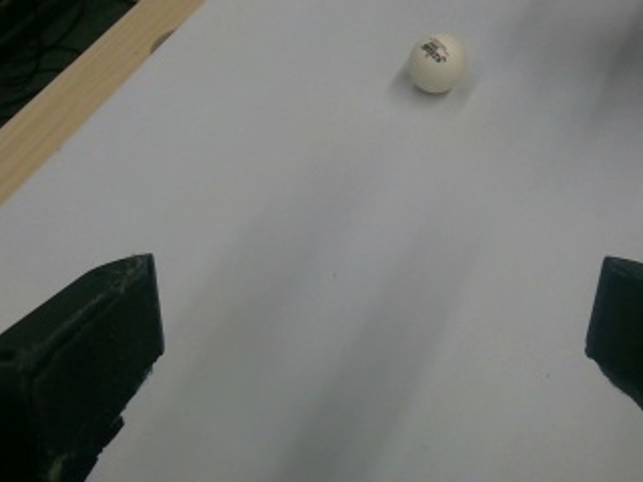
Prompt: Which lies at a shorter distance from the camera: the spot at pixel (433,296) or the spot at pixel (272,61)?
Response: the spot at pixel (433,296)

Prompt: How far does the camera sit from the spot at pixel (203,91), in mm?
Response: 356 mm

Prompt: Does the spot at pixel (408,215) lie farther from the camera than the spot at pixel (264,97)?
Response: no

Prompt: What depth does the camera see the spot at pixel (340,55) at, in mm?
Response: 353 mm

